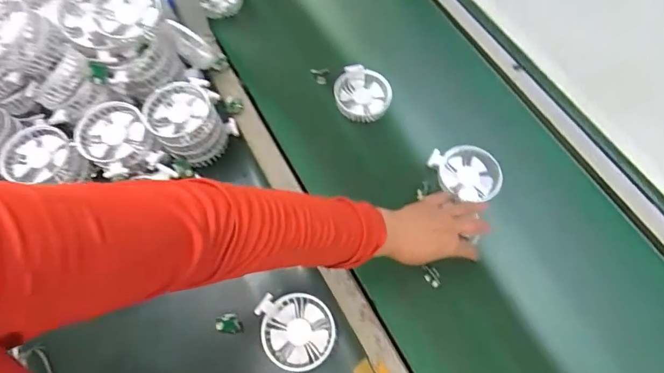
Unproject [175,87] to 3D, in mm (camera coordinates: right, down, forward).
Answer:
(-226, -143, 595)

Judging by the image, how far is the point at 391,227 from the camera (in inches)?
18.89

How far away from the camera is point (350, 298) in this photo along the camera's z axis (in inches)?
21.65

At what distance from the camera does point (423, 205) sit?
1.737 feet

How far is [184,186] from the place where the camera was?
318 mm

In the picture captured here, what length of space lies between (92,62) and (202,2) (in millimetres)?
277

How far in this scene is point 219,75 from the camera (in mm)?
711

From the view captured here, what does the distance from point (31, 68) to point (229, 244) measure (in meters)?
0.46

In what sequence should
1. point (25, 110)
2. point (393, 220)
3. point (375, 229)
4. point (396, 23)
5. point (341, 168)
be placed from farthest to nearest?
point (396, 23) > point (341, 168) > point (25, 110) > point (393, 220) > point (375, 229)

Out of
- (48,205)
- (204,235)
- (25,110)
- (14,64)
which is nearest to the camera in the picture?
(48,205)

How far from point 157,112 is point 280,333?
352 millimetres

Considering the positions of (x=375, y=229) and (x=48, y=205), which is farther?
(x=375, y=229)

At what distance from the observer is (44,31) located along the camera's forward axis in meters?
0.57

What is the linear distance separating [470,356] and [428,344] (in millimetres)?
73

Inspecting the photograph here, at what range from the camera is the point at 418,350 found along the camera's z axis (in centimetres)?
73.7

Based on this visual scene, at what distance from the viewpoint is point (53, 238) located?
232mm

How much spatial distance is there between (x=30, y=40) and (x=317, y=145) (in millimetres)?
514

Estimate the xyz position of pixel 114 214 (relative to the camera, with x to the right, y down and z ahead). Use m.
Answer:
(-0.142, 0.018, 0.269)

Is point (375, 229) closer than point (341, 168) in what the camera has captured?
Yes

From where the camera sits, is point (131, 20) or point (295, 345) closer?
point (295, 345)

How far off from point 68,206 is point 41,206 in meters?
0.01

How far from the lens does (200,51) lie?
663mm

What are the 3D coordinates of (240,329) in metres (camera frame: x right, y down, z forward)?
(-0.120, 0.188, 0.540)
